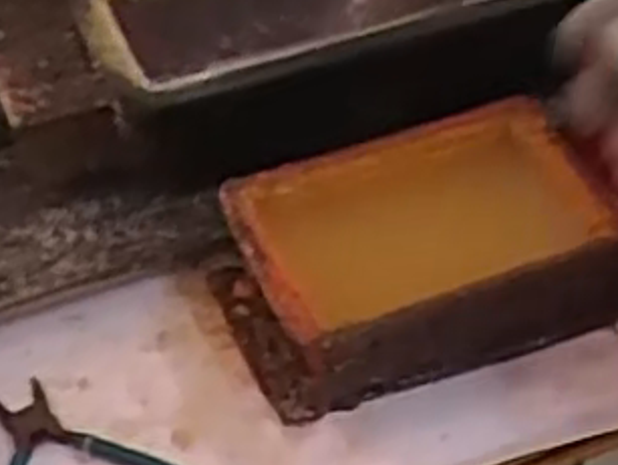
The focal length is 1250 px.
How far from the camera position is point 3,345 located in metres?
0.710

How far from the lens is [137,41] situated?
83.8 cm

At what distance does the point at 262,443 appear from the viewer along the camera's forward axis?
65.8 centimetres

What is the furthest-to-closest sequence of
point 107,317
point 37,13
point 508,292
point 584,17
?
1. point 37,13
2. point 107,317
3. point 508,292
4. point 584,17

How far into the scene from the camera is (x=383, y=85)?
768 mm

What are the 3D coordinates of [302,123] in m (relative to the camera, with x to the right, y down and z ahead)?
(-0.003, -0.067, 0.772)

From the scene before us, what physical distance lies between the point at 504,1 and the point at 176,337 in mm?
282

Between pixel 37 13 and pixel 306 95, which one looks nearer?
pixel 306 95

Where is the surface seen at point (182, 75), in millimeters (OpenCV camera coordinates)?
(-73, -91, 738)

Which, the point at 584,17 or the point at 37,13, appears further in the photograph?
the point at 37,13

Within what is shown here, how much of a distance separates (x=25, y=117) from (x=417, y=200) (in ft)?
0.788

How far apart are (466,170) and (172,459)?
22.6 cm

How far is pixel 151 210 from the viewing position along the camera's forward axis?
0.782 meters

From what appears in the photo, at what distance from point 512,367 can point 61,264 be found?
0.273 m

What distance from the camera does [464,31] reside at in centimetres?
75.8

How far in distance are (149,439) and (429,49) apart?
0.935 feet

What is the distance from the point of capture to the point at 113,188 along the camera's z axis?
79.2 centimetres

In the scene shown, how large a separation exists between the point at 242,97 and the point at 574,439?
0.274 m

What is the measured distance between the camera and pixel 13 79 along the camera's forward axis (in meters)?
0.777

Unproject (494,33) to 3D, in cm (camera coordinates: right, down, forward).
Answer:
(11.4, -12.3, 76.8)

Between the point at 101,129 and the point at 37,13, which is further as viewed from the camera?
the point at 37,13

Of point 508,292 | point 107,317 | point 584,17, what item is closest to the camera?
point 584,17

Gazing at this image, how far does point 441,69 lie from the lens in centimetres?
77.3
